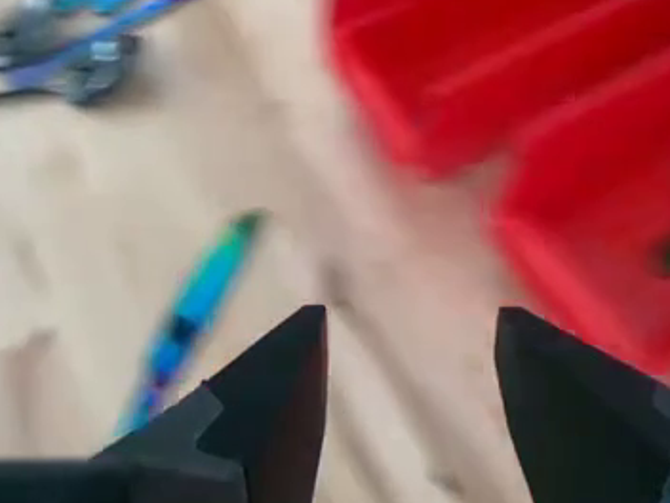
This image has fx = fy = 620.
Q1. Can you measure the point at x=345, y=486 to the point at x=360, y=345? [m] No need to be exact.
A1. Roughly 0.07m

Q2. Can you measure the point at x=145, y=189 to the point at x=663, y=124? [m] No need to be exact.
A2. Roughly 0.29m

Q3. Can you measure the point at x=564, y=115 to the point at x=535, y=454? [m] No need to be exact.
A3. Roughly 0.18m

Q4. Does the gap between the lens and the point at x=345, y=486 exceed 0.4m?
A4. No

